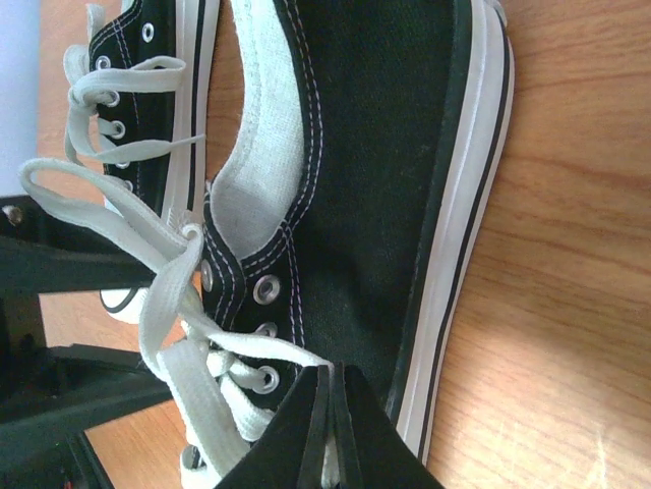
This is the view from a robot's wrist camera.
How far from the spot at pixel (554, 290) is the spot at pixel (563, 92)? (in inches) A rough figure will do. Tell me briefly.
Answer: That's roughly 2 in.
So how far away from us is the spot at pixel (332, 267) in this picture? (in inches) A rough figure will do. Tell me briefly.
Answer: Roughly 5 in from the viewpoint.
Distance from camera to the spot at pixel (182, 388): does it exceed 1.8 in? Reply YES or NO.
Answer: YES.
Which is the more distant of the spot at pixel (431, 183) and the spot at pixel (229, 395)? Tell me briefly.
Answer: The spot at pixel (229, 395) is the farther one.
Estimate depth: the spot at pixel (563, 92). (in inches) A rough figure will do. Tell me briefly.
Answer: 4 in or so.
